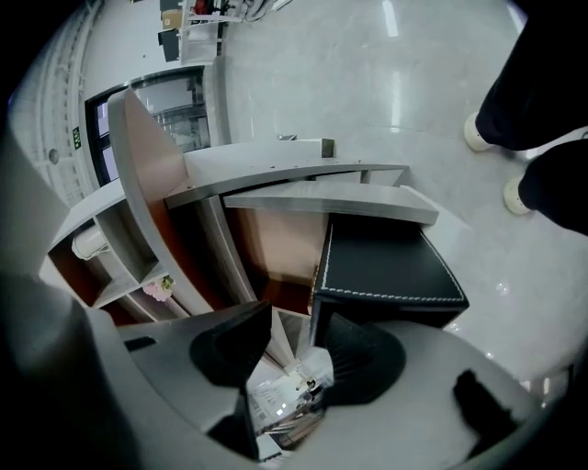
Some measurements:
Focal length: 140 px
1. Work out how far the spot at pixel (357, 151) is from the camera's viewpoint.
Estimated at 0.623 m.
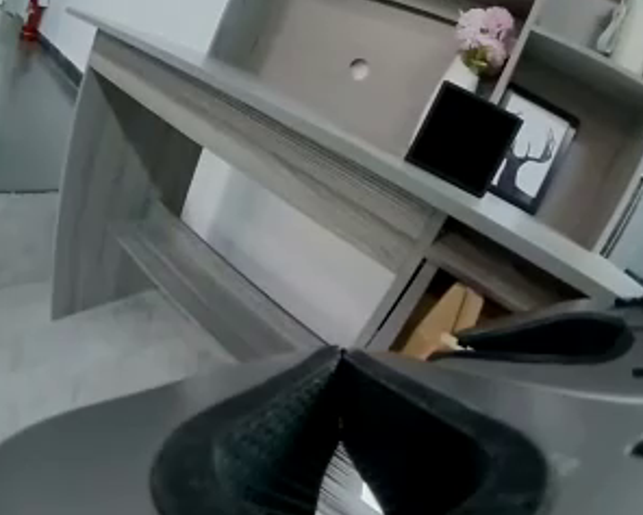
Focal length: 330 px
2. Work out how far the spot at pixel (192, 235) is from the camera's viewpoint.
Estimated at 0.737 m.
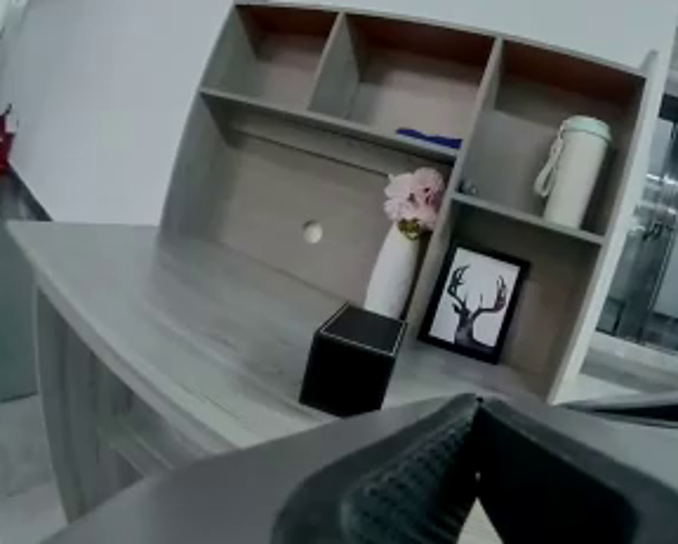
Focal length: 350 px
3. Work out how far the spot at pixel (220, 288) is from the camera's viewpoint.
Estimated at 0.652 m.
